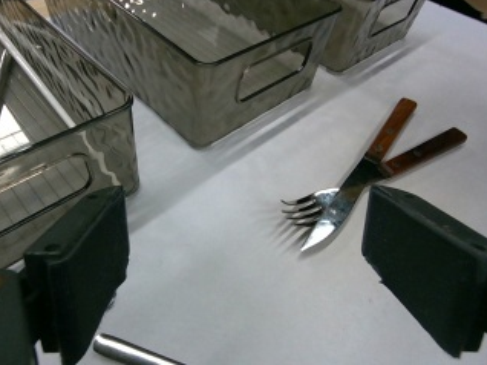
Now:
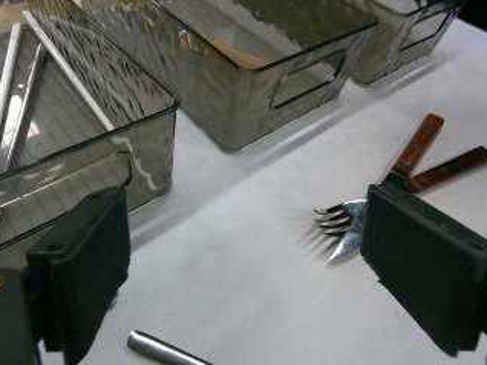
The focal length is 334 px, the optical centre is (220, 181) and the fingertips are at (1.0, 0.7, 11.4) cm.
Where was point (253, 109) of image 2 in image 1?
[218, 104]
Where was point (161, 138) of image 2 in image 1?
[121, 137]
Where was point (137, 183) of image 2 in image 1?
[100, 183]
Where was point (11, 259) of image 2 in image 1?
out of view
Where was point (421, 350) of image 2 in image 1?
[394, 336]
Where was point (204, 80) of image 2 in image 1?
[167, 77]
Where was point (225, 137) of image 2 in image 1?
[194, 133]
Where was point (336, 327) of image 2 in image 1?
[307, 318]
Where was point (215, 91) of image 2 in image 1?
[178, 87]
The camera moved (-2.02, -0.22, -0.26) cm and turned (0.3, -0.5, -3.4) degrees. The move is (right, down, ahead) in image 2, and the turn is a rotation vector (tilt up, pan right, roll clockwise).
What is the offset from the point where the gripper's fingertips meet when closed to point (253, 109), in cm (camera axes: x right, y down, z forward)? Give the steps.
Match in image 1: (218, 104)
Lens distortion: small
Corrected for the turn = (218, 104) rotated by (-0.3, 0.5, 3.4) degrees = (225, 106)
Disparity in x = 225 - 253 = -28 px
Pixels from centre = 225 - 220 = 5 px
Depth = (focal length * move right - pixels from centre * move ahead) / disparity = (334 * (-2.02) - 5 * (-0.26)) / (-28) = (-674.68 - (-1.3)) / (-28) = -673.38 / (-28) = 24.0 cm
Right of the camera = (x - centre x) * depth / focal length = (253 - 220) * 24.0 / 334 = 2.4 cm
Down from the camera = (y - centre y) * depth / focal length = (109 - 181) * 24.0 / 334 = -5.2 cm
Offset = (right, down, depth) - fingertips = (2.4, -5.2, 24.0) - (1.0, 0.7, 11.4) = (1.4, -5.9, 12.6) cm
Would closing now pinch that exact spot? no
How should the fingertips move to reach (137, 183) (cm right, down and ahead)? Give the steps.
Match in image 1: (100, 183)
Lens distortion: small
Corrected for the turn = (100, 183) rotated by (-0.3, 0.5, 3.4) degrees = (103, 178)
Disparity in x = 103 - 137 = -34 px
Pixels from centre = 103 - 220 = -117 px
Depth = (focal length * move right - pixels from centre * move ahead) / disparity = (334 * (-2.02) - (-117) * (-0.26)) / (-34) = (-674.68 - 30.42) / (-34) = -705.1 / (-34) = 20.7 cm
Right of the camera = (x - centre x) * depth / focal length = (137 - 220) * 20.7 / 334 = -5.1 cm
Down from the camera = (y - centre y) * depth / focal length = (183 - 181) * 20.7 / 334 = 0.1 cm
Offset = (right, down, depth) - fingertips = (-5.1, 0.1, 20.7) - (1.0, 0.7, 11.4) = (-6.1, -0.6, 9.3) cm
Would closing now pinch that exact spot? no
